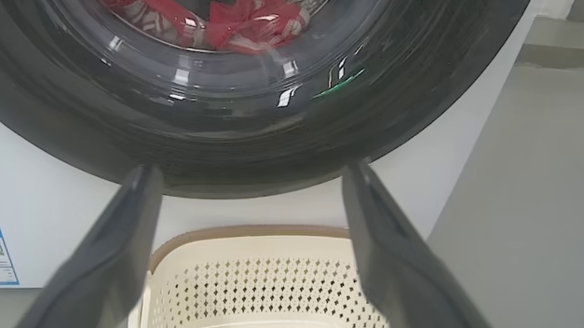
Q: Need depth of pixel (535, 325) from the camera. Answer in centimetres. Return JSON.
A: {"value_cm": 70}
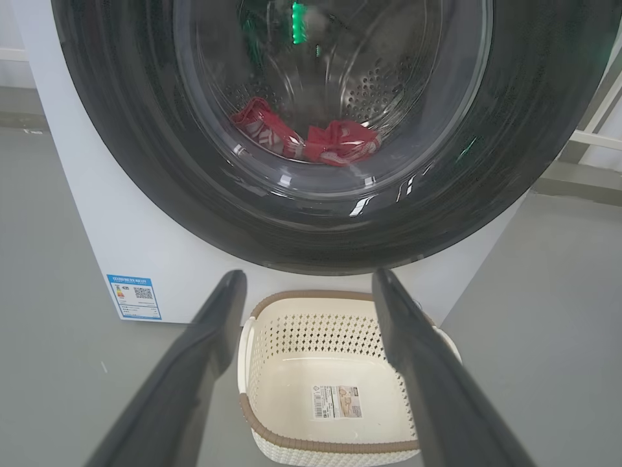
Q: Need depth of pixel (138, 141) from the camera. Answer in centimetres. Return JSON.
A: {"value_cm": 34}
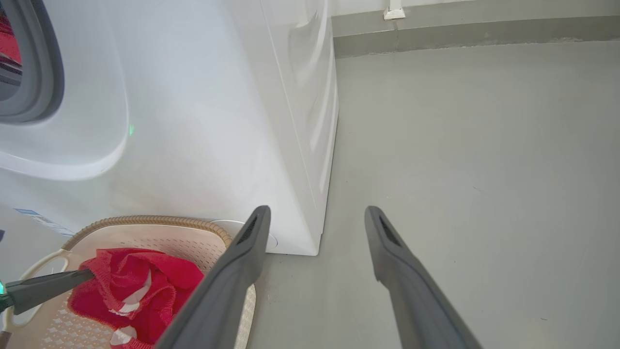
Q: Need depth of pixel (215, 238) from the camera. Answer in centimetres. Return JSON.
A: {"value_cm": 34}
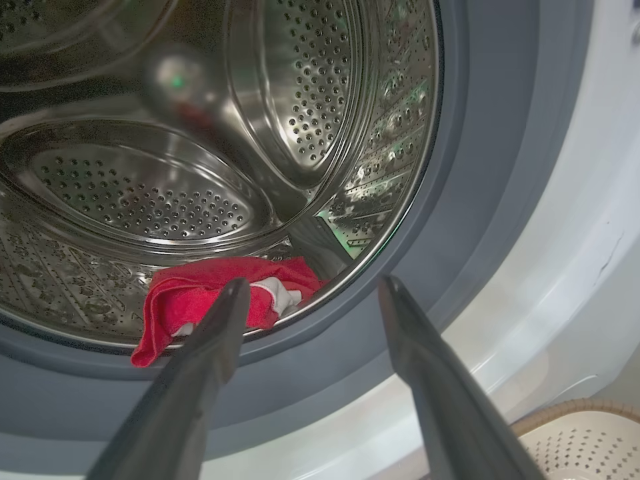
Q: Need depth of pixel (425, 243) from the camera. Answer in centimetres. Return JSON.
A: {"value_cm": 22}
